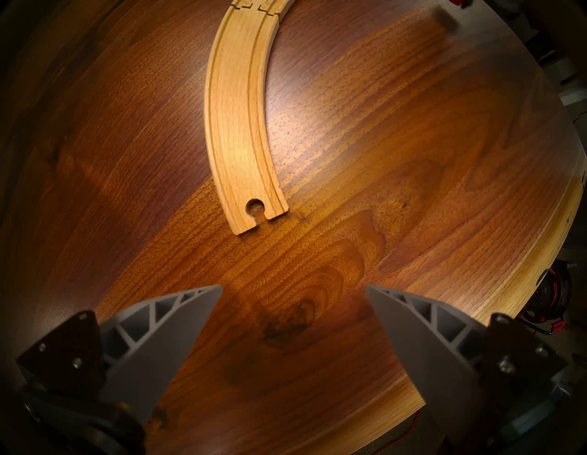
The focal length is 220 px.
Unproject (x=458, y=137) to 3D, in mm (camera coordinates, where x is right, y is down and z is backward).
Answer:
(126, -69, -152)

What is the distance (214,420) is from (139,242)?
6.37 inches

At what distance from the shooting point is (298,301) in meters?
0.158

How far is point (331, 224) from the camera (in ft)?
0.509

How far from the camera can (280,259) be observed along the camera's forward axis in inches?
6.16

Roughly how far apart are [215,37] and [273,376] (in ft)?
0.829

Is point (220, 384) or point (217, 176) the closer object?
point (217, 176)

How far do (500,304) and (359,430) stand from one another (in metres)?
0.164

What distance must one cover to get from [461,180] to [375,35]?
0.422 ft

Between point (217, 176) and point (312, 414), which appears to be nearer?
point (217, 176)

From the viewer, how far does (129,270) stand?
156 millimetres

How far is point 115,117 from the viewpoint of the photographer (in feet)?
0.488

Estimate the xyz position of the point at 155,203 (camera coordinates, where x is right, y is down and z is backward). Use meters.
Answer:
(-0.099, -0.018, -0.153)

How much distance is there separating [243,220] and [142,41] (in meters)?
0.177

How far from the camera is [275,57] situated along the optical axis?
14.8cm

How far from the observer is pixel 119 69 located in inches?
5.75

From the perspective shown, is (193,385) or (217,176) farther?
(193,385)

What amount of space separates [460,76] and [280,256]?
20.3 centimetres

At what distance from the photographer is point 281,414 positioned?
16.4cm

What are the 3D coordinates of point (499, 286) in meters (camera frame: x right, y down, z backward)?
(0.173, 0.048, -0.159)

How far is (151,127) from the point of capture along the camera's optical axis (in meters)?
0.150
